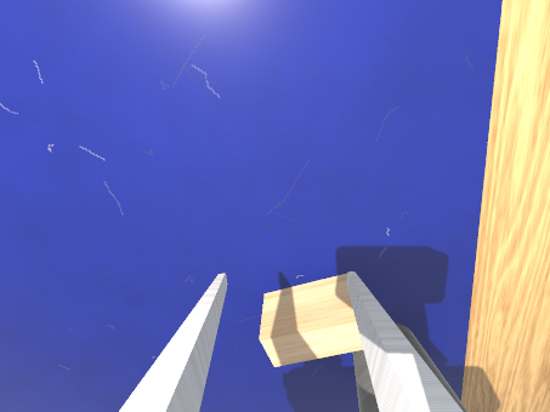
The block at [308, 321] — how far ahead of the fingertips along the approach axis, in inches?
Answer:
The block at [308, 321] is 1.0 inches ahead.
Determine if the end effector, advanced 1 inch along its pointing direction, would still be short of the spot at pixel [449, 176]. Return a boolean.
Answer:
true
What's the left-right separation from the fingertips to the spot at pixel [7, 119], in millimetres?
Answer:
138 millimetres left, approximately.
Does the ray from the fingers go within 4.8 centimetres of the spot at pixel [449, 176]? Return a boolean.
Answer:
false
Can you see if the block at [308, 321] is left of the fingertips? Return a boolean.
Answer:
false
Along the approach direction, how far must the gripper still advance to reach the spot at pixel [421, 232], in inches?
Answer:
Approx. 2.2 inches.
